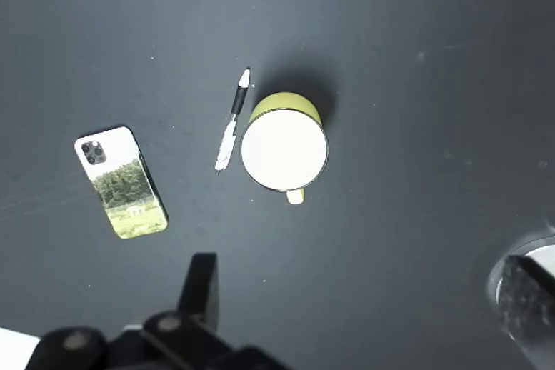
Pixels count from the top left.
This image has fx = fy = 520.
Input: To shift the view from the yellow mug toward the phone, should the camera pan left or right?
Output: Left
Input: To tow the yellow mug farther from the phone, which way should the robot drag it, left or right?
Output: Right
